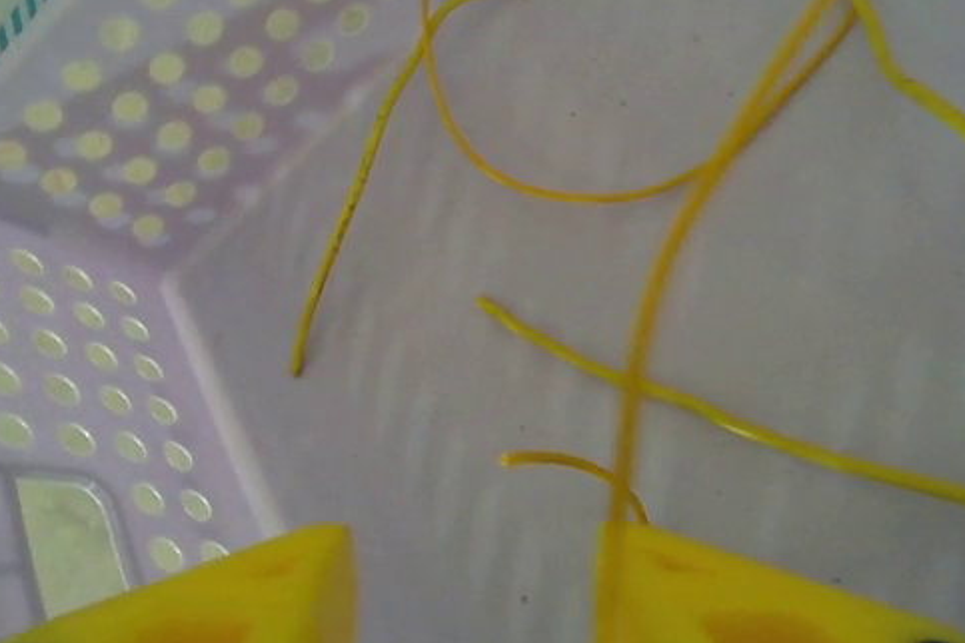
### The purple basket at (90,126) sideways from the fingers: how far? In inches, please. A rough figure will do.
Left: 4 in

